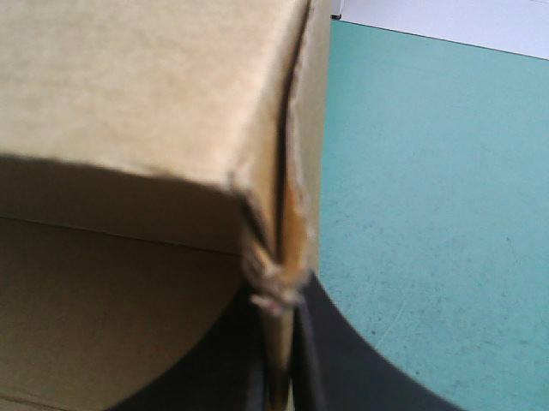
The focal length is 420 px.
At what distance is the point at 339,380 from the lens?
0.221 feet

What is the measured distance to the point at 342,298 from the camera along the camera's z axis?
0.895 ft

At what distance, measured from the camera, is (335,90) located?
389mm

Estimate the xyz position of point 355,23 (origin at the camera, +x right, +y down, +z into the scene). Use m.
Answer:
(0.086, -0.171, 0.450)

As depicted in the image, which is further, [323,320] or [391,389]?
[323,320]

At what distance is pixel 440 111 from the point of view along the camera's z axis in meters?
0.372

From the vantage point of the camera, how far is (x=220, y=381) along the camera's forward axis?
6.7cm

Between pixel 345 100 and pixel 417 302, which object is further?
pixel 345 100

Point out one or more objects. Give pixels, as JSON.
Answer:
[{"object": "box", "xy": [129, 103]}]

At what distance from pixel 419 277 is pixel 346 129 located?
0.455ft

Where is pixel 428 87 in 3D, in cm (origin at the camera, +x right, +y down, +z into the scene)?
(14.2, -9.0, 39.1)

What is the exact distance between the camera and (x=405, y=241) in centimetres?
29.7

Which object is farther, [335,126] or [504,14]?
[504,14]

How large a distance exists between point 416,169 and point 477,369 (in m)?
0.148

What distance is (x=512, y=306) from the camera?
0.269 meters

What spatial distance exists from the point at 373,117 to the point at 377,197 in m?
0.084

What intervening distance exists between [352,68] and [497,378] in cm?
28.1

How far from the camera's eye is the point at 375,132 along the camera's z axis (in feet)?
1.176
